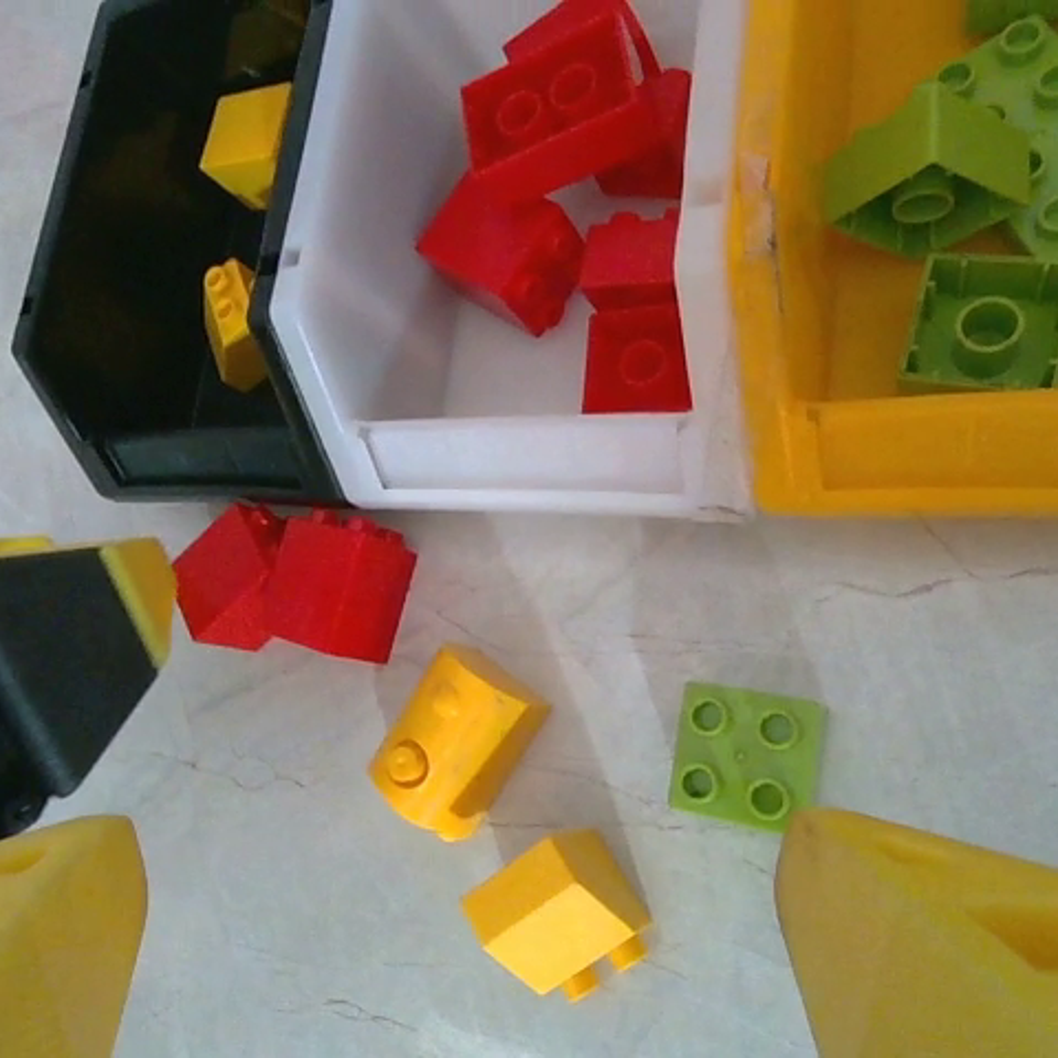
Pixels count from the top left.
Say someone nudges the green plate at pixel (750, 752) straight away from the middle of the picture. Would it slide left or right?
right

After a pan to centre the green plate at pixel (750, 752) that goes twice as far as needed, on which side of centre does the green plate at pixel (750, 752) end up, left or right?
left

